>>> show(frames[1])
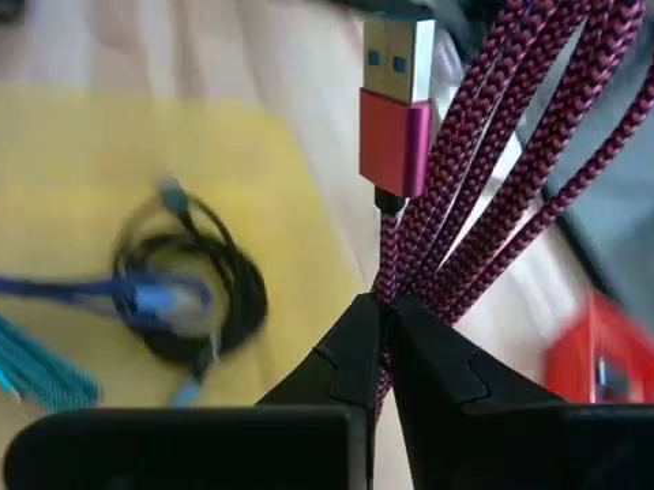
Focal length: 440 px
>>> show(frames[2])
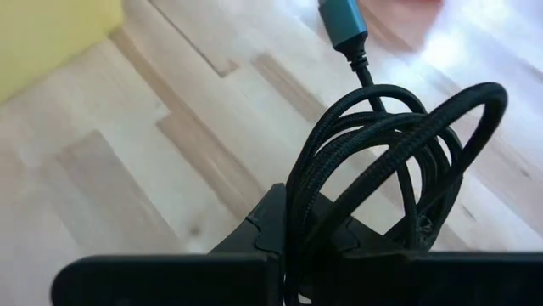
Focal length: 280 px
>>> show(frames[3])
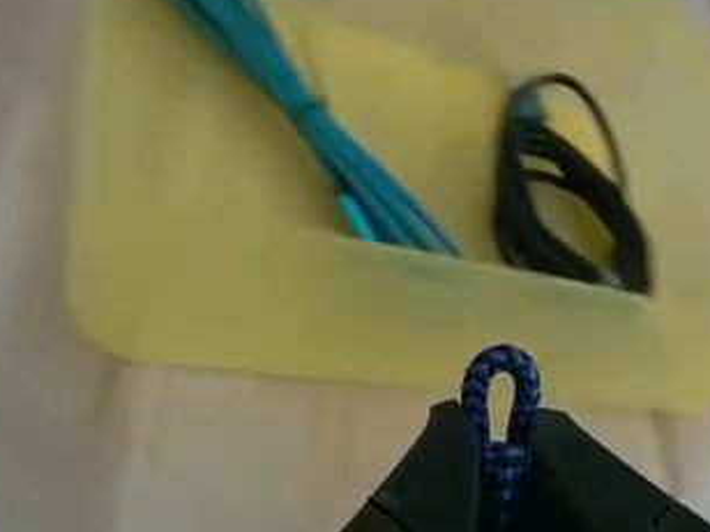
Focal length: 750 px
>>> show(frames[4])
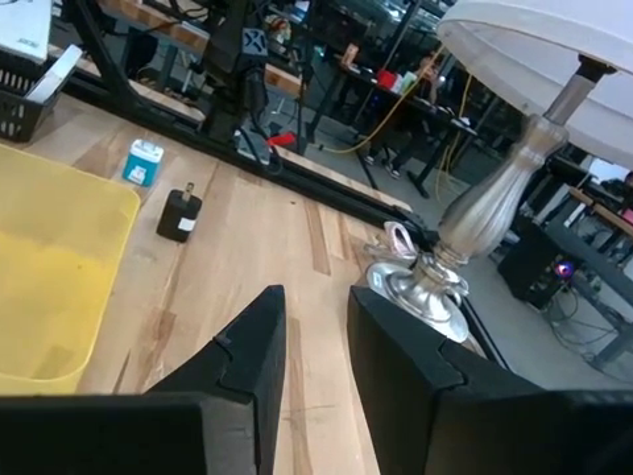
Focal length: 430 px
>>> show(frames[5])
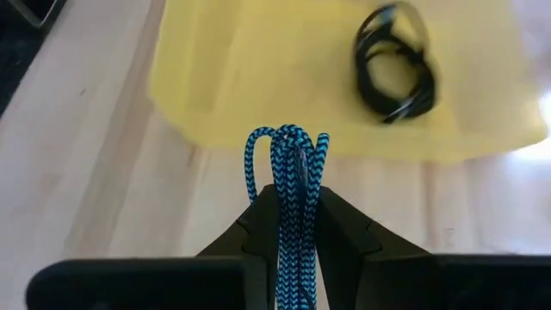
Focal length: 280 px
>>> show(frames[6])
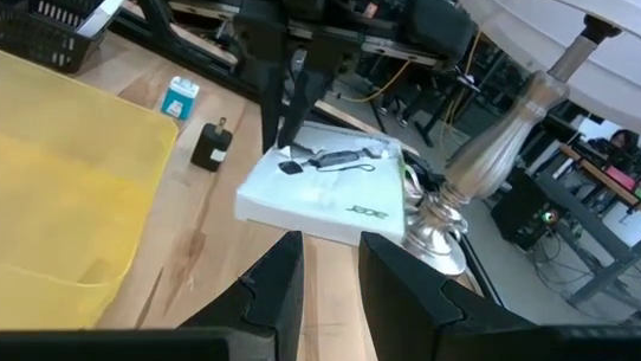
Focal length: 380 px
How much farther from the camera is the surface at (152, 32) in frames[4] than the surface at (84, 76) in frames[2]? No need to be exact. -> 51 in
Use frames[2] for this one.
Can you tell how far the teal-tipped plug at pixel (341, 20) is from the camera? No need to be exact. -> ~4 in
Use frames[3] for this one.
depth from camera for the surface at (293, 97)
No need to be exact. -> ~10 in
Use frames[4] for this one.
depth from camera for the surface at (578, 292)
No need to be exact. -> ~131 in
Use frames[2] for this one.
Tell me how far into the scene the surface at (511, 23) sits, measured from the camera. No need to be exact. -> ~10 in
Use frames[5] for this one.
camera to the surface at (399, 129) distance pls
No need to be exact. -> ~10 in
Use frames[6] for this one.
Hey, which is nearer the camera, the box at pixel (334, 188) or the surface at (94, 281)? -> The box at pixel (334, 188)
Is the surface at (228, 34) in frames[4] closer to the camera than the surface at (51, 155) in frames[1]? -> No
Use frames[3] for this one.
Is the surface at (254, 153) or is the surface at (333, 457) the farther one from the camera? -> The surface at (254, 153)
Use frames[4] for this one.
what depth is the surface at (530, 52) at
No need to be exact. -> ~18 in
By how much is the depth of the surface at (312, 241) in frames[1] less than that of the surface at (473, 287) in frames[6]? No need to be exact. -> 6 in
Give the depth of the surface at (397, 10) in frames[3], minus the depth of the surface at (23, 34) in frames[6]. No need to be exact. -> -2 in
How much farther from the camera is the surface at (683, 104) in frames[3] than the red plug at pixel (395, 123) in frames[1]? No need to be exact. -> 10 in
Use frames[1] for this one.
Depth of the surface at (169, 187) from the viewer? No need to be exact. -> ~12 in
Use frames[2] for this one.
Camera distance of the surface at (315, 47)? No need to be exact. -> ~9 in
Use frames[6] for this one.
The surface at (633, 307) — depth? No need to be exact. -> ~122 in
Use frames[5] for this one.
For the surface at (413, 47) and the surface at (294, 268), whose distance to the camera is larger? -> The surface at (413, 47)
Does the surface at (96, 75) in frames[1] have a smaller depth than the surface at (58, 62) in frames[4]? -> Yes
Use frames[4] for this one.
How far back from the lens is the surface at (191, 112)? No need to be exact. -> ~28 in
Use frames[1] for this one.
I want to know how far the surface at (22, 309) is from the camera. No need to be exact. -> ~9 in
